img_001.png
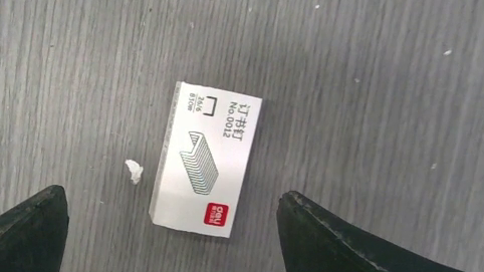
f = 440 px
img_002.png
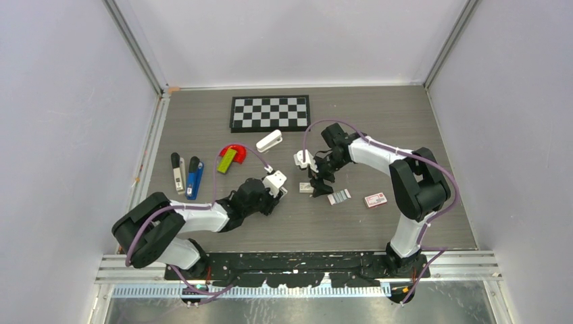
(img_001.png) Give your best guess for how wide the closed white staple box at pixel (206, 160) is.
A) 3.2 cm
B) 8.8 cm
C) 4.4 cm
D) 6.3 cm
A)

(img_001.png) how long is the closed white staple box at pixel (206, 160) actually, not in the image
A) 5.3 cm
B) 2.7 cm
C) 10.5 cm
A)

